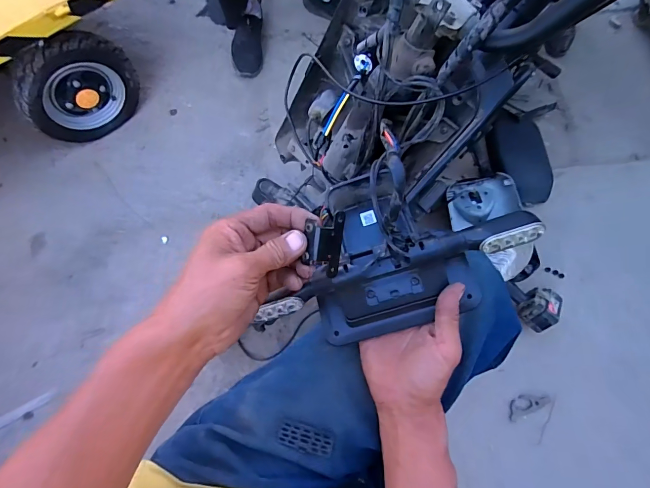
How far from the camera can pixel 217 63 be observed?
127.8cm

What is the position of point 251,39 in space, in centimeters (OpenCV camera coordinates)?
(-23.6, -65.6, 123.6)

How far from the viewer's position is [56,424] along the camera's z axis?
274 millimetres

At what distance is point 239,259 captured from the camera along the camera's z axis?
11.48 inches

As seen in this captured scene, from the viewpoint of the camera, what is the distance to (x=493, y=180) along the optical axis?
103.9 cm

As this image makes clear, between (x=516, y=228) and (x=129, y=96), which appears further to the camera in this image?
(x=129, y=96)

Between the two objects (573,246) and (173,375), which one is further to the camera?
(573,246)

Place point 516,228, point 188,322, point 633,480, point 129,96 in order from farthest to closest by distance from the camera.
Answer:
point 129,96
point 633,480
point 516,228
point 188,322

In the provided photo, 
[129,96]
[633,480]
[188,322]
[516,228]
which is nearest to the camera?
[188,322]

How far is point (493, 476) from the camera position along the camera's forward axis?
3.038 feet

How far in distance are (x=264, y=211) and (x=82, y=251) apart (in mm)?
999

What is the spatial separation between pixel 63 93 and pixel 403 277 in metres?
1.112

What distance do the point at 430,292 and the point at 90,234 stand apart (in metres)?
1.076

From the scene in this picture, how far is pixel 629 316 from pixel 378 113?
3.431 feet

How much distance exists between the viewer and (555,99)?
1.150 metres

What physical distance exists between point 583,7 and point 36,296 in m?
1.283

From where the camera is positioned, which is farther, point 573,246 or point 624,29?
point 624,29

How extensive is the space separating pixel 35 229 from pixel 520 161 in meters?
1.430

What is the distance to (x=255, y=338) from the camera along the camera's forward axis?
1019 mm

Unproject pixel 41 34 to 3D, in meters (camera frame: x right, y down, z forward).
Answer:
(-0.642, -0.475, 0.872)

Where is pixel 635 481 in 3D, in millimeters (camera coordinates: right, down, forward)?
(746, 569, 923)

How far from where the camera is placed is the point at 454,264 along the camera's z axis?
381mm

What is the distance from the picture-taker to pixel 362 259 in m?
0.398
